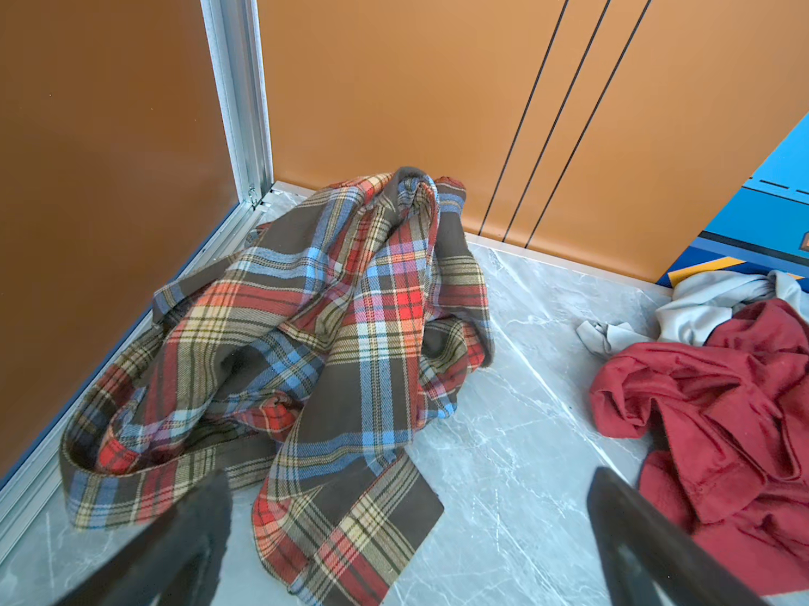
> Along the direction of approach, how far does the red cloth at (767, 475) lie ahead of the tips in millimeters?
148 millimetres.
> The red cloth at (767, 475), relative to the gripper: left side or right side?
Right.
> How far away from the fingertips is the plaid cloth at (306, 351) in millimeters?
196 millimetres.
